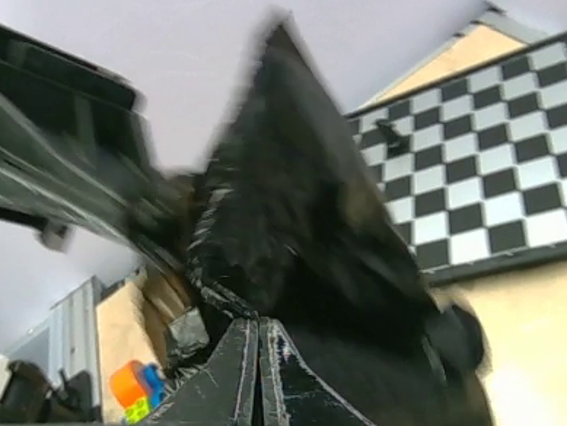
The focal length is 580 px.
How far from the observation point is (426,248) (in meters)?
0.580

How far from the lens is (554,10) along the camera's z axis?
0.717 m

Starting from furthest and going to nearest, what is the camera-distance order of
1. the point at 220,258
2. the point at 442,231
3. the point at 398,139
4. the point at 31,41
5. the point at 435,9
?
the point at 435,9 > the point at 398,139 > the point at 442,231 > the point at 31,41 > the point at 220,258

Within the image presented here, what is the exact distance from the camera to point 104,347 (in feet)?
2.619

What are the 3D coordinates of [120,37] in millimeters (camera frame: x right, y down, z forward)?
(-211, -225, 750)

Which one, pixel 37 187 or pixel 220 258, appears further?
pixel 37 187

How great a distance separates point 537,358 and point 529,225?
5.02 inches

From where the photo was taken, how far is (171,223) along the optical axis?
0.567 feet

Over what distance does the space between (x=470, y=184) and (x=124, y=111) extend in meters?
0.457

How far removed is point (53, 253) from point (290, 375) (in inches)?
34.15

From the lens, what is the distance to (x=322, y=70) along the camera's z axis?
86.0 centimetres

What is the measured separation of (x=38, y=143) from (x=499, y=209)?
1.579 ft

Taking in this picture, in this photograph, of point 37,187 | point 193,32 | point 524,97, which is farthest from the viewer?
point 193,32

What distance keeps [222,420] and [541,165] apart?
56.5cm

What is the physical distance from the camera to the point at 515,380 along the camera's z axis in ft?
1.527

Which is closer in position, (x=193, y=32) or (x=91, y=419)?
(x=91, y=419)

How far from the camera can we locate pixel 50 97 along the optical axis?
213 mm

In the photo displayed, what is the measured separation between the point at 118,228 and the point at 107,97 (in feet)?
0.245

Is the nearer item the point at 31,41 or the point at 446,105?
the point at 31,41

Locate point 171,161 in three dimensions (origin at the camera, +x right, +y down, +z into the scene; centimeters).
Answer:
(-16.8, -7.6, 86.1)

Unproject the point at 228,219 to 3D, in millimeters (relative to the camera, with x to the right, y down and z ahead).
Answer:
(-15, 2, 151)

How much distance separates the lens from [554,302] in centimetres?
49.3

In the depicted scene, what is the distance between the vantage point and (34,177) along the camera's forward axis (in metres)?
0.181
